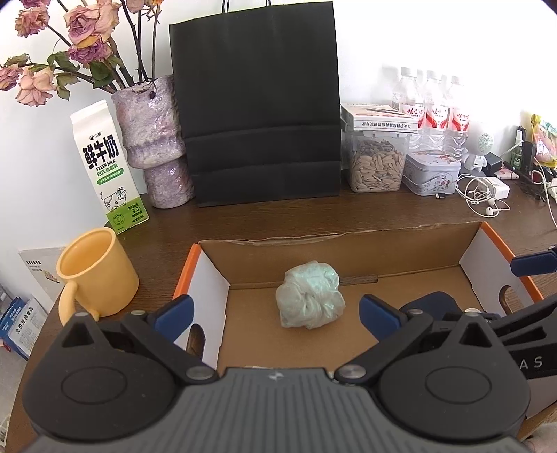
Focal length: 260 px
In this picture, how far from the camera is the crumpled plastic bag seen at x=310, y=300?
A) 85.6 cm
B) 54.1 cm
C) 34.2 cm
D) 21.6 cm
D
Between the spot at pixel x=306, y=336 and the spot at pixel x=271, y=149, which is at greater depth?
A) the spot at pixel x=271, y=149
B) the spot at pixel x=306, y=336
A
Which is closer: the spot at pixel x=404, y=147, the spot at pixel x=217, y=302?
A) the spot at pixel x=217, y=302
B) the spot at pixel x=404, y=147
A
What's the distance to the spot at pixel x=153, y=112 from the camera position?
A) 19.2 cm
B) 35.0 cm
B
Between the spot at pixel x=271, y=149 and the crumpled plastic bag seen at x=310, y=300, what's the distance?
A) 89.4 cm
B) 39.9 cm
C) 26.7 cm
D) 59.7 cm
C
Depth of the spot at pixel x=462, y=122 from the viewer?
A) 40.6 cm
B) 27.6 cm
C) 59.8 cm
A
